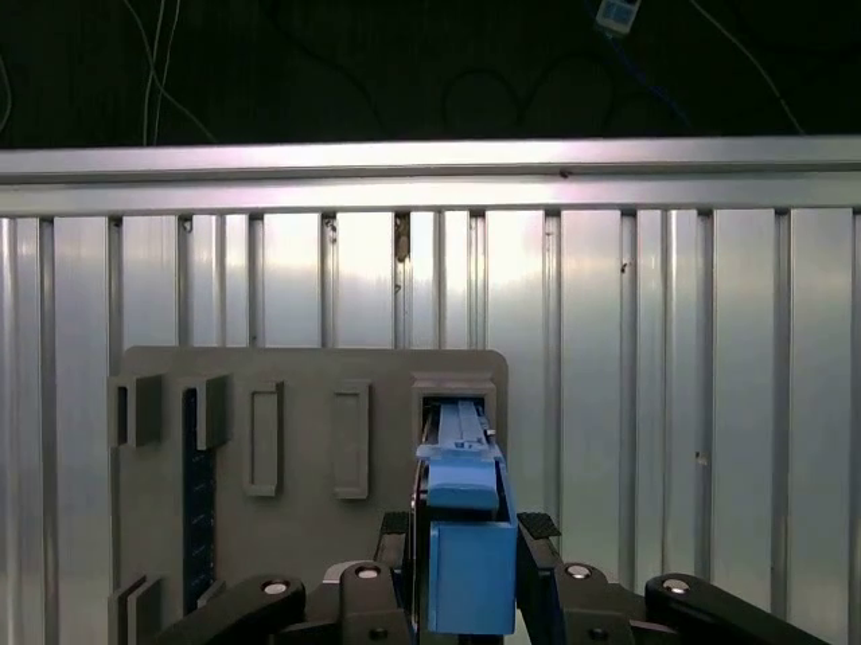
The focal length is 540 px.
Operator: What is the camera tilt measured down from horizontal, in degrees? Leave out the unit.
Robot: 88
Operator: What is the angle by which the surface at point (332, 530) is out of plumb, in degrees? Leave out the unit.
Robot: 88
